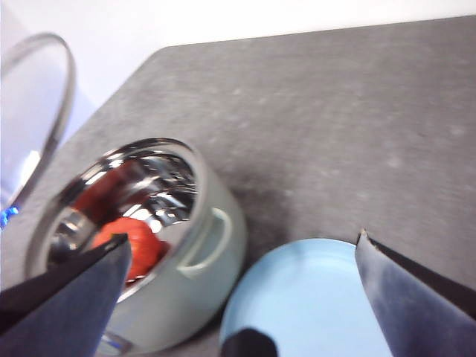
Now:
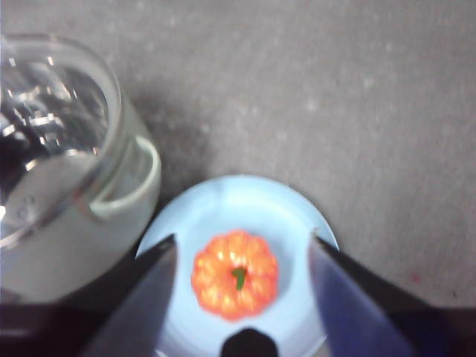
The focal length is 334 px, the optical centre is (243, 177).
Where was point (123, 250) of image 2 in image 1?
[213, 307]
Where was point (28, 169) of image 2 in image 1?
hidden
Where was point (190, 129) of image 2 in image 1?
[275, 195]
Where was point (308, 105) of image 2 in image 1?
[390, 161]
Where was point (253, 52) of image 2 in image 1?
[334, 117]
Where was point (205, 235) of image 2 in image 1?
[287, 296]
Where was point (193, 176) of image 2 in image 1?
[276, 239]
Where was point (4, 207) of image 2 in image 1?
hidden
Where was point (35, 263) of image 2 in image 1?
[142, 316]
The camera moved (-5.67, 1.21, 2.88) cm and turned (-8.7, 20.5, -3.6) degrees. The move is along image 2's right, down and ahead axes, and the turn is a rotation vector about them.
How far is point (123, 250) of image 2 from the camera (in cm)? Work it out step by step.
Same point in image 1: (213, 307)
Lens distortion: small
With the camera's turn undone = (213, 307) rotated by (8.7, -20.5, 3.6) degrees = (80, 255)
Parallax in x = 80 - 123 = -43 px
Pixels from centre = 80 - 243 = -163 px
Depth = (focal length * move right - pixels from centre * move ahead) / parallax = (334 * (-5.67) - (-163) * 2.88) / (-43) = (-1893.78 - (-469.44)) / (-43) = -1424.34 / (-43) = 33.1 cm
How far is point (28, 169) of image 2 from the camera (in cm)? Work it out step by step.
Same point in image 1: hidden, so can't triangulate
Depth ~ 39.3 cm
